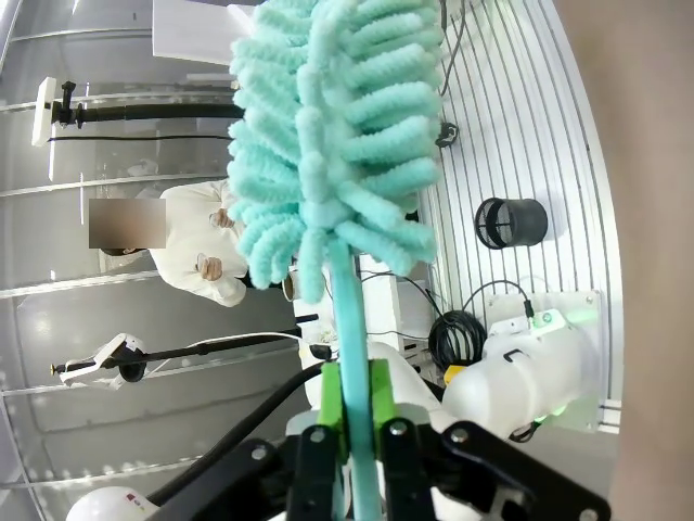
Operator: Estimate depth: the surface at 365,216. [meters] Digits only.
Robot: 0.11
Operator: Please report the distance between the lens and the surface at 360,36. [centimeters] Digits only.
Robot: 10
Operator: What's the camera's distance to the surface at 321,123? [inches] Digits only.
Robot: 4
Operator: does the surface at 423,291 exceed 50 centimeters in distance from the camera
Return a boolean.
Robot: true
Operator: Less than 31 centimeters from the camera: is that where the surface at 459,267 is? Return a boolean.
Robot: false
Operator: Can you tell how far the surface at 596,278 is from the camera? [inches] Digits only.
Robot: 17
